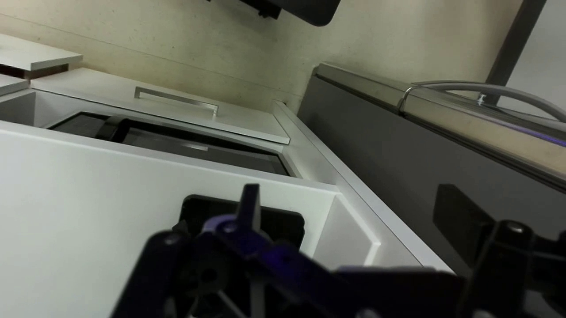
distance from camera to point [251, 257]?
roughly 9.4 cm

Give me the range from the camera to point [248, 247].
roughly 10.3 cm

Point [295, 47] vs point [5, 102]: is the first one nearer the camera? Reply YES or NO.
NO

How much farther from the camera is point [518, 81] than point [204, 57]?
roughly 32.6 cm

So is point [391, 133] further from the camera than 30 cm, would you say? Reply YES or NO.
YES

